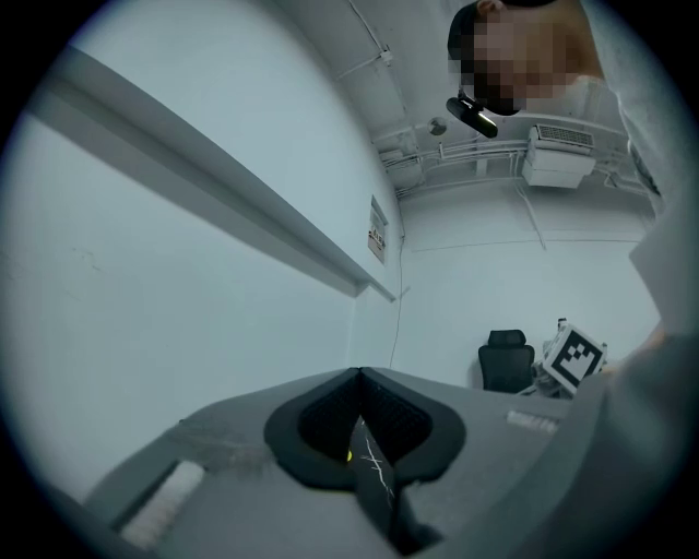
What's the camera depth reading for the spot at column 237, row 297 in metres? Format: JSON
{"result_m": 0.52}
How far back from the lens is the spot at column 375, row 363 in metres? Format: JSON
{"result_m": 1.33}
Need depth of the spot at column 310, row 282 from the camera. I need it in metres. Format: JSON
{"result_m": 0.88}
What's the z-distance of the spot at column 498, row 233 from the camera in metres? Format: JSON
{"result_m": 1.49}
